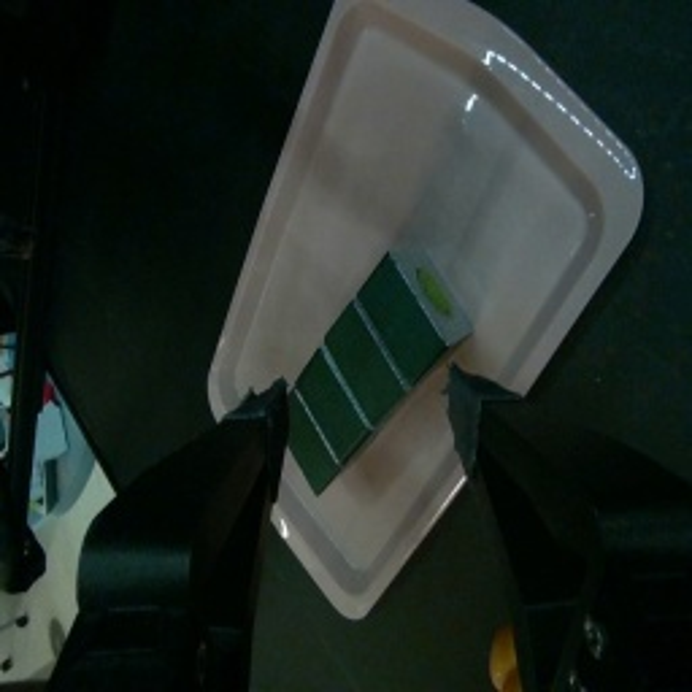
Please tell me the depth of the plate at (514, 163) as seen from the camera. 17.4 cm
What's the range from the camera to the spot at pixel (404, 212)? 20.4 cm
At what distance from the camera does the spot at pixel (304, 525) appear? 25.0 cm
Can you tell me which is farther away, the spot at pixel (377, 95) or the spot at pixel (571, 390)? the spot at pixel (377, 95)
